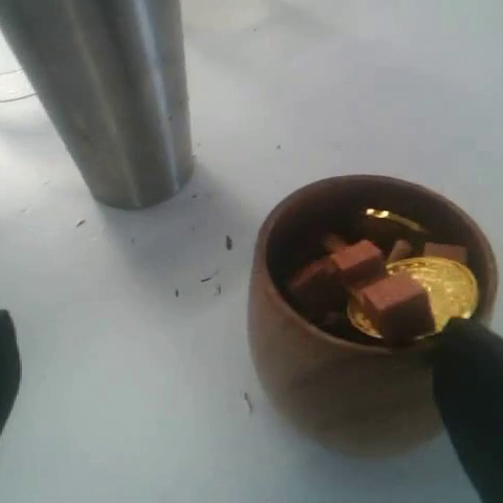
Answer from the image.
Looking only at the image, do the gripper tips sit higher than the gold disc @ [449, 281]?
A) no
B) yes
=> A
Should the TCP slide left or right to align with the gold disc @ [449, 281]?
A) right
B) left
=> A
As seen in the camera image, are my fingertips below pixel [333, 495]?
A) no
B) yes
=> A
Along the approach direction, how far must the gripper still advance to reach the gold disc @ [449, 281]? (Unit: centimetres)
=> 2 cm.
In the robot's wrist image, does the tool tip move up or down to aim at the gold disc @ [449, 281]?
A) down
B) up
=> B
